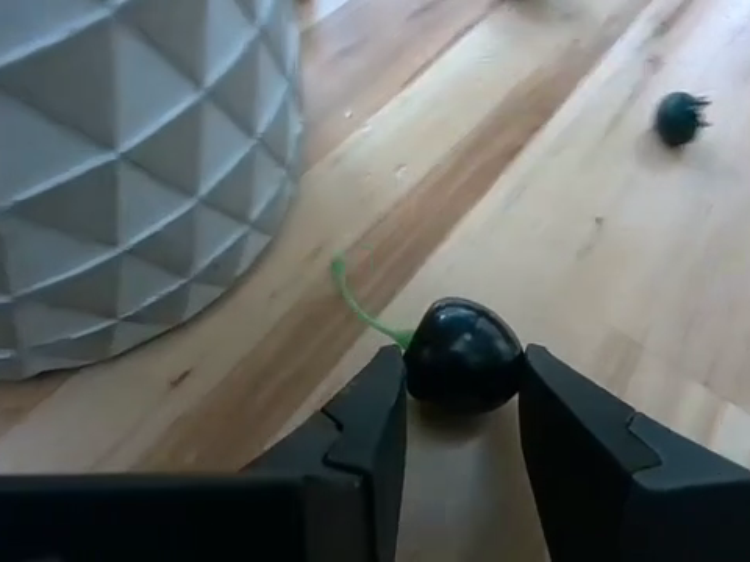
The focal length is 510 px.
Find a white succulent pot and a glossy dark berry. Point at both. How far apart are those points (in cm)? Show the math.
White succulent pot: at (113, 119), depth: about 7.1 cm
Glossy dark berry: at (678, 122), depth: about 15.4 cm
Gap across the image: about 12.5 cm
Depth gap = 15.4 - 7.1 = 8.3 cm
Straight-line distance = sqrt(gap across the image^2 + depth gap^2) = sqrt(12.5^2 + 8.3^2) = 15.0 cm
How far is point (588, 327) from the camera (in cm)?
12.7
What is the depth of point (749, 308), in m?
0.134
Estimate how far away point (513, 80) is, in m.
0.172
